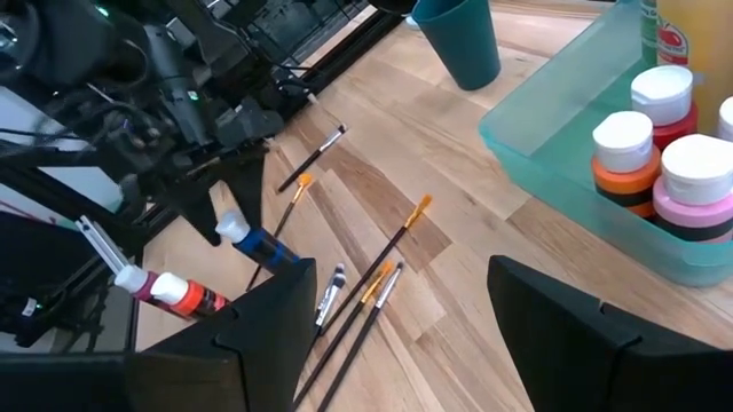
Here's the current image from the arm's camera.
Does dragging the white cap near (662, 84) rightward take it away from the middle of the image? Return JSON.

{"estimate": "yes"}

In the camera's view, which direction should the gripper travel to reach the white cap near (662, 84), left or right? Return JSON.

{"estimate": "right"}

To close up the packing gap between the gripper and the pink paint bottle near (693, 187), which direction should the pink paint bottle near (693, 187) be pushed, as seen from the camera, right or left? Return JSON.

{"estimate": "left"}

